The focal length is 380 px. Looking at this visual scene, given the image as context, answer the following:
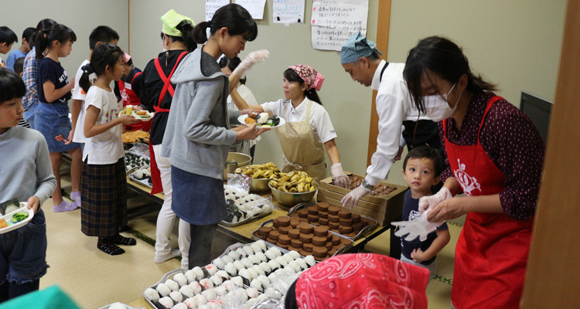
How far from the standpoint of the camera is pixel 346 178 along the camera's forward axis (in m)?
2.60

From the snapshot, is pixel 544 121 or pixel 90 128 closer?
pixel 544 121

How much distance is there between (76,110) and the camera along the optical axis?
3254 millimetres

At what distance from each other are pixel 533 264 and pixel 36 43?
4.26 metres

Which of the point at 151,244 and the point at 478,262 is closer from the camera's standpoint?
the point at 478,262

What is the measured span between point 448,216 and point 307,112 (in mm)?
1903

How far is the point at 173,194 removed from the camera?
6.59ft

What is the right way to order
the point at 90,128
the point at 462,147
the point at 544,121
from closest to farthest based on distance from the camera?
1. the point at 462,147
2. the point at 544,121
3. the point at 90,128

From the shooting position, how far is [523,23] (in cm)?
297

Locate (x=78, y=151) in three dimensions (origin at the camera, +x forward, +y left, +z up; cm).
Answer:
(387, 213, 4)

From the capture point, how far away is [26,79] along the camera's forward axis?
3883 millimetres

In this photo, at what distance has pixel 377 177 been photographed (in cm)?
212

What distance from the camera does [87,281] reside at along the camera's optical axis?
8.77 feet

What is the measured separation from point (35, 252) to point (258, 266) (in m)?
1.02

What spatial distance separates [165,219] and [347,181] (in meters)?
1.31

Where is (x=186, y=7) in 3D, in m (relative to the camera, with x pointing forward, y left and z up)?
(5.43, 1.46, 2.08)

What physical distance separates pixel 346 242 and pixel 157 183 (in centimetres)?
149

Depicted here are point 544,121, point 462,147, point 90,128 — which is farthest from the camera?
point 90,128

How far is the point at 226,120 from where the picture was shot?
1909 millimetres

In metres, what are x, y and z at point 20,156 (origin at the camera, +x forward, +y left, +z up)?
(1.70, 1.19, -0.01)

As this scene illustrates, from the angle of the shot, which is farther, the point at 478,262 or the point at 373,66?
the point at 373,66

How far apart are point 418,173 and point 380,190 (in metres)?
0.53

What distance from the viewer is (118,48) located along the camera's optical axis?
9.39ft
